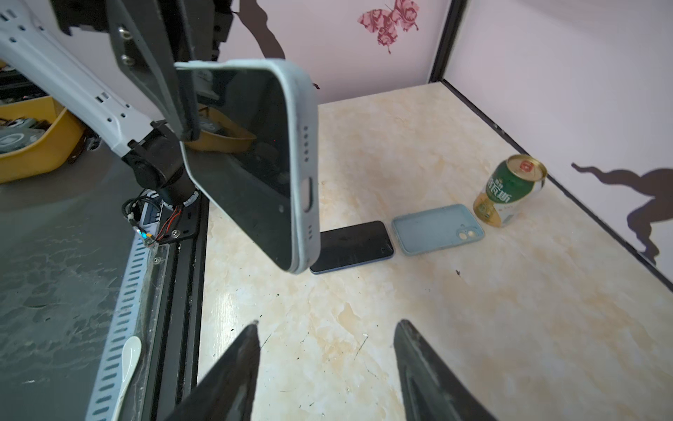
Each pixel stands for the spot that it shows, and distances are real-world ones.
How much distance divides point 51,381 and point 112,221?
0.25 metres

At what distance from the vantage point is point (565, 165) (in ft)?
1.64

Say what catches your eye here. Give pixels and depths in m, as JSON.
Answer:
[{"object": "bare phone", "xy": [353, 246], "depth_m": 0.412}, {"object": "empty case", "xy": [436, 227], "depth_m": 0.436}, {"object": "can", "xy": [510, 189], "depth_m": 0.365}]

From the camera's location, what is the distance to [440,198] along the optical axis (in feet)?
1.56

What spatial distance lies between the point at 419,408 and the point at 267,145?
0.313 ft

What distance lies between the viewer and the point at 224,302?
0.37 meters

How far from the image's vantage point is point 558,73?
481 mm

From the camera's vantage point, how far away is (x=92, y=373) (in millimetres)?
318

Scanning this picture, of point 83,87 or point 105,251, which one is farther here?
point 105,251

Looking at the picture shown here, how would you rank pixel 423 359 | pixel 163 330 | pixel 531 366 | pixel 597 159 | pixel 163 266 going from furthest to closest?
pixel 597 159 → pixel 163 266 → pixel 163 330 → pixel 531 366 → pixel 423 359

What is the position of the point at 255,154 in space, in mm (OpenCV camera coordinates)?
(-28, -16, 91)

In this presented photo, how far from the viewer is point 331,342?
33.2 cm

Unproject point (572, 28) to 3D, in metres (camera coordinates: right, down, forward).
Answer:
(0.467, -0.304, 0.447)

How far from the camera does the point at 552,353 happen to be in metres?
0.32

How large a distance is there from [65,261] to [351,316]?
20.05 inches

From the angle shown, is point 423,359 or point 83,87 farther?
point 83,87

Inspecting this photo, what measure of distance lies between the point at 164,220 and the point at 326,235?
1.035ft

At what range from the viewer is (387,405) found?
11.37 inches
